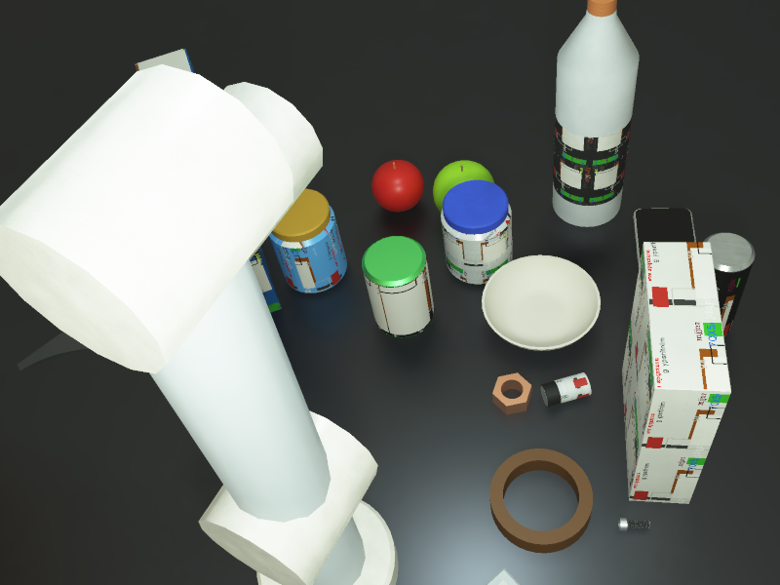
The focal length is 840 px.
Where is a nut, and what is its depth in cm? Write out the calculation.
Position in the image: (512, 384)
Edge pixels: (492, 398), (530, 389)
Apparent size = √((530 - 492)² + (398 - 389)²) = 39 px
True size ≈ 4.3 cm
Distance = focal length × true size / apparent size = 840 × 4.3 / 39 = 92.6 cm
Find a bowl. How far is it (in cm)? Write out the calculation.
Position in the image: (541, 302)
Edge pixels: (482, 303), (600, 303)
Apparent size = 600 - 482 = 118 px
True size ≈ 13.7 cm
Distance = focal length × true size / apparent size = 840 × 13.7 / 118 = 97.5 cm
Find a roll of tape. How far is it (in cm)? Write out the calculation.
Position in the image: (554, 466)
Edge pixels: (541, 448), (541, 552)
Apparent size = 552 - 448 = 104 px
True size ≈ 10.6 cm
Distance = focal length × true size / apparent size = 840 × 10.6 / 104 = 85.6 cm
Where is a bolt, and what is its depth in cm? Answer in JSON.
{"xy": [632, 524], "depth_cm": 83.3}
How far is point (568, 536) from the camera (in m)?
0.82
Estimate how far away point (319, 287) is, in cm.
105.9
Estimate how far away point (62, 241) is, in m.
0.36
